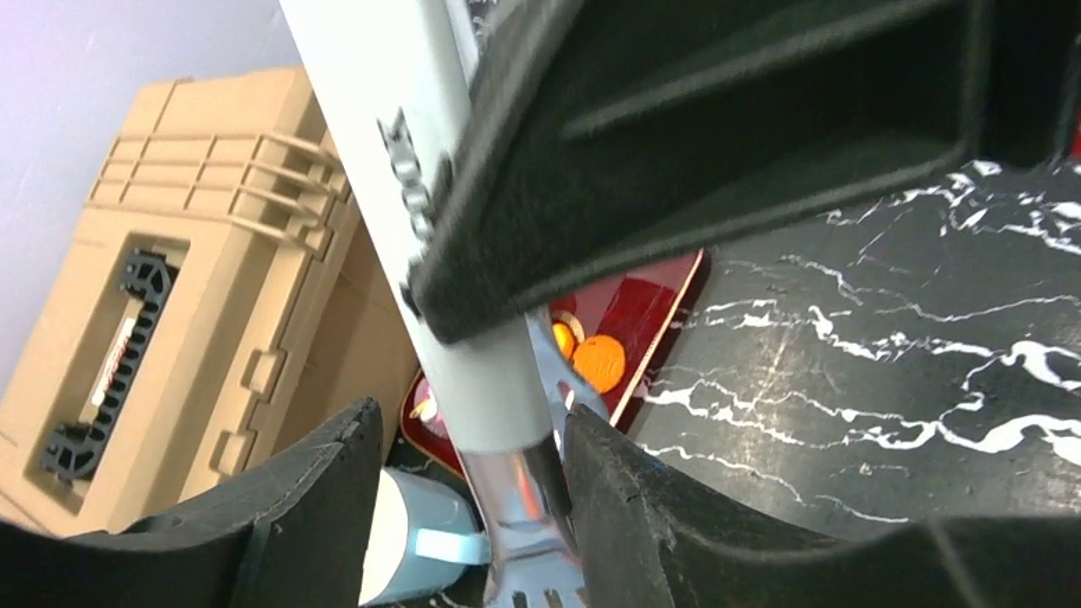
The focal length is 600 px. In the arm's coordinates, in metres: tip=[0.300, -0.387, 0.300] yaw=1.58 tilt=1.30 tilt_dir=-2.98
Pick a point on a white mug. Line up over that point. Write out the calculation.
White mug: at (427, 541)
Where the gripper would land: (688, 513)
Error right in the picture ≈ -0.130 m
Error up in the picture ≈ -0.019 m
Picture right, in the arm's axes = (cos(yaw), sin(yaw)) = (cos(1.58), sin(1.58)) = (-0.009, 1.000)
Picture up, in the arm's axes = (-sin(yaw), cos(yaw)) = (-1.000, -0.009)
Move = error right * picture right + error up * picture up = -0.130 * (-0.009, 1.000) + (-0.019) * (-1.000, -0.009) = (0.020, -0.130) m
Goal = tip + move = (0.300, -0.387) + (0.020, -0.130) = (0.320, -0.517) m
Length of the move = sqrt(0.020^2 + (-0.130)^2) = 0.132 m
Lined up to begin with (within 0.02 m)? 0.132 >= 0.02, so no
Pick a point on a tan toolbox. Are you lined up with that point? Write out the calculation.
Tan toolbox: at (219, 333)
Where the gripper would land: (688, 513)
Error right in the picture ≈ -0.207 m
Error up in the picture ≈ 0.090 m
Picture right, in the arm's axes = (cos(yaw), sin(yaw)) = (cos(1.58), sin(1.58)) = (-0.009, 1.000)
Picture up, in the arm's axes = (-sin(yaw), cos(yaw)) = (-1.000, -0.009)
Move = error right * picture right + error up * picture up = -0.207 * (-0.009, 1.000) + 0.090 * (-1.000, -0.009) = (-0.088, -0.208) m
Goal = tip + move = (0.300, -0.387) + (-0.088, -0.208) = (0.212, -0.595) m
Length of the move = sqrt((-0.088)^2 + (-0.208)^2) = 0.226 m
Lined up (within 0.02 m)? 0.226 >= 0.02, so no
